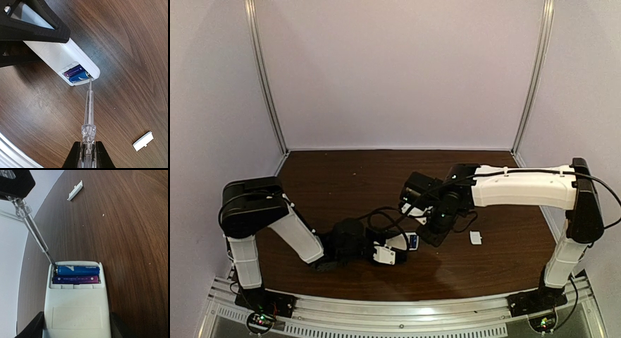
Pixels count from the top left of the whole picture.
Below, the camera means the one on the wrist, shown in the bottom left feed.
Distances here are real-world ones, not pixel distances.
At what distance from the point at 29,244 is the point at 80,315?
20.90 inches

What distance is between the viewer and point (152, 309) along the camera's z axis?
0.07 metres

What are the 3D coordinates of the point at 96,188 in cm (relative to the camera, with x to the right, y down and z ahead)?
(2.2, -11.1, 17.9)

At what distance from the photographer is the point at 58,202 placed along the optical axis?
1.089 ft

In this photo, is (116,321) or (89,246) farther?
(89,246)

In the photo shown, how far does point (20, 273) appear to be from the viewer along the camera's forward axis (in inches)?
22.94

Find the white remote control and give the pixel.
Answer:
(78, 310)

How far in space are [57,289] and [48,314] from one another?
23 mm

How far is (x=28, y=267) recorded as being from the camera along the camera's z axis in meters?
0.42

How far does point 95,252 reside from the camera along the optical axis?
0.14m

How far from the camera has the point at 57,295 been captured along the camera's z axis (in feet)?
0.30

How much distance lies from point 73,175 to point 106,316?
1.175 ft

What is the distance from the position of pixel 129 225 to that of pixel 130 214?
0.042 feet

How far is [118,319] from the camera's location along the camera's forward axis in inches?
3.06

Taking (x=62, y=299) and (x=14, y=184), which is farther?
(x=62, y=299)

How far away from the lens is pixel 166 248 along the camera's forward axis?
7.6 cm

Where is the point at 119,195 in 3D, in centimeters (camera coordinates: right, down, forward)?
(4.6, -7.3, 13.1)

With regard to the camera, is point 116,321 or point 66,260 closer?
point 116,321
